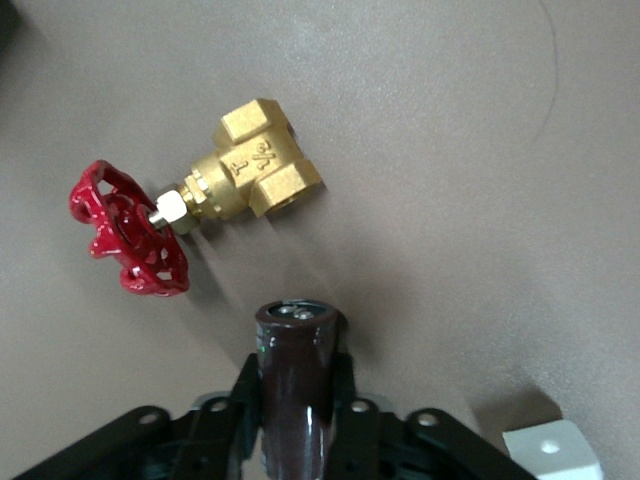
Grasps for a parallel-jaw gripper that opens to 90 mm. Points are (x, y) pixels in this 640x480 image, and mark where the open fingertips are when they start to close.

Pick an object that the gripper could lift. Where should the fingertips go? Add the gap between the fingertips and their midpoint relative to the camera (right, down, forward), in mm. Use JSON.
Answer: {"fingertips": [[189, 114], [292, 252]], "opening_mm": 65, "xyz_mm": [-31, -23, 146]}

